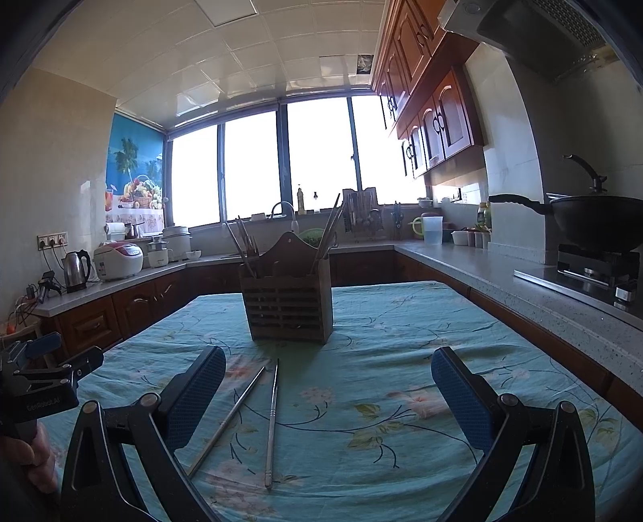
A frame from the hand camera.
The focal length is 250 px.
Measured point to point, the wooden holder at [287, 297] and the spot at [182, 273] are 145.4 cm apart.
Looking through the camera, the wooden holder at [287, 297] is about 39.4 cm away.
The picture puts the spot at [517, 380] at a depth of 20.9 cm.
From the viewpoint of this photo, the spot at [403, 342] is 35.7 cm away.
